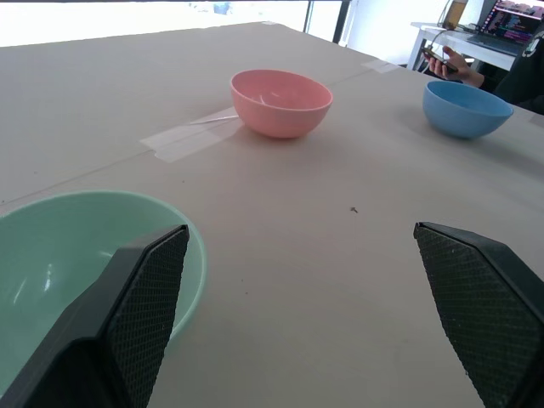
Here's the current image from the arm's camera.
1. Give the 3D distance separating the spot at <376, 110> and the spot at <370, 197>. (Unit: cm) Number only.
25.5
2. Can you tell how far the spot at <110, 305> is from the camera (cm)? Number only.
6.0
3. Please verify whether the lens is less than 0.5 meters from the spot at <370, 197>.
yes
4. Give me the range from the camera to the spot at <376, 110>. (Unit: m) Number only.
0.553
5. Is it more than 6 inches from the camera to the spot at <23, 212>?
yes
